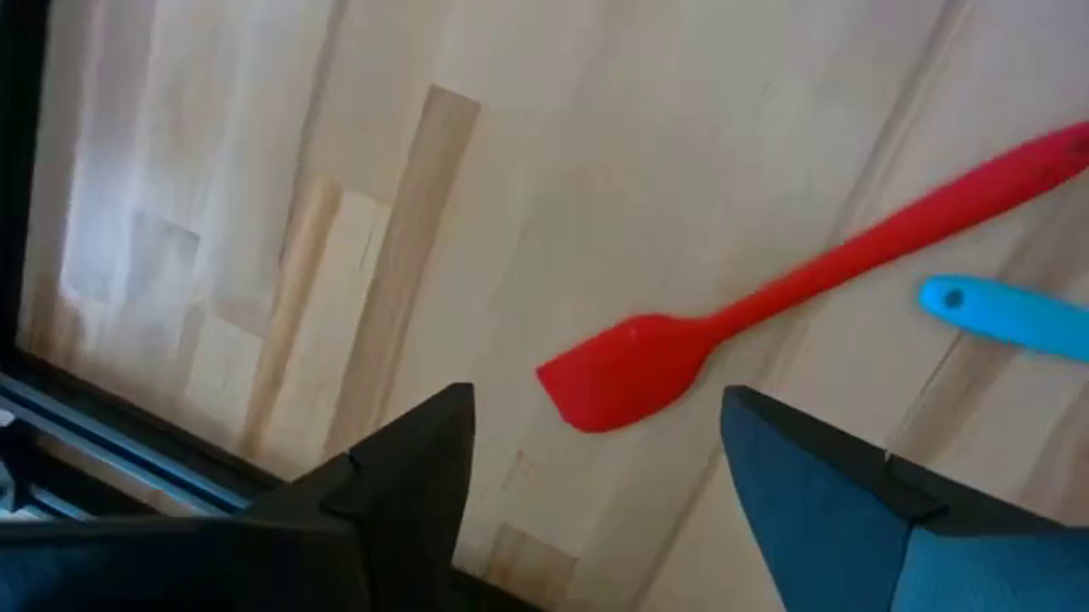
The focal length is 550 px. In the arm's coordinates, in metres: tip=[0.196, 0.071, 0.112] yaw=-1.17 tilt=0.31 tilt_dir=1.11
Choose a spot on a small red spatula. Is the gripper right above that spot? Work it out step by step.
Small red spatula: at (647, 373)
Going straight down, the gripper lands at: (633, 327)
Error right in the image ≈ 0.006 m
Error up in the image ≈ -0.018 m
Image right, in the arm's axes = (cos(yaw), sin(yaw)) = (cos(-1.17), sin(-1.17)) = (0.390, -0.921)
Image up, in the arm's axes = (-sin(yaw), cos(yaw)) = (0.921, 0.390)
Move = error right × image right + error up × image up = 0.006 × (0.390, -0.921) + (-0.018) × (0.921, 0.390) = (-0.014, -0.013) m
Target = tip + move = (0.196, 0.071) + (-0.014, -0.013) = (0.182, 0.058) m
Length of the move = √((-0.014)² + (-0.013)²) = 0.019 m
Lined up (within 0.02 m)? 0.019 < 0.02, so yes
